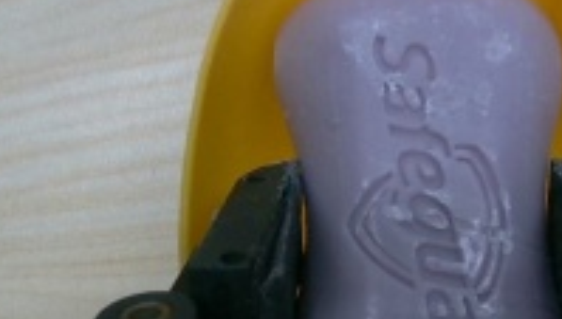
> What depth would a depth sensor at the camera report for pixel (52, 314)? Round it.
16 centimetres.
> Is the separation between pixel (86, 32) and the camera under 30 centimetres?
Yes.
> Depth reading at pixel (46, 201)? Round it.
16 centimetres.
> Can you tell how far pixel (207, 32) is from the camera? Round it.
16 centimetres.
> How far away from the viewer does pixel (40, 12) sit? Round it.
16 centimetres.
